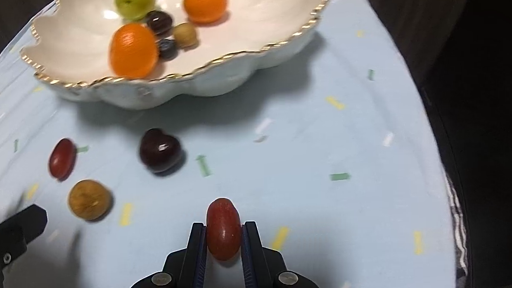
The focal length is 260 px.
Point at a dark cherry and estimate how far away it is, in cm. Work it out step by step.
Location: (160, 152)
Edge pixels: (149, 169), (168, 135)
Size in the image = √((168 − 149)² + (169 − 135)²) = 39 px
Real size ≈ 2.5 cm
Depth = focal length × real size / size in the image = 260 × 2.5 / 39 = 16.7 cm
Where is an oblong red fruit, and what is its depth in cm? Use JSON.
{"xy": [222, 226], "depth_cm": 11.5}
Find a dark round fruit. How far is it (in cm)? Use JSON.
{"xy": [167, 47], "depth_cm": 20.2}
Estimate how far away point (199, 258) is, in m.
0.091
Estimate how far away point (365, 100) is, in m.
0.180
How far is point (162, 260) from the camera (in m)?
0.140
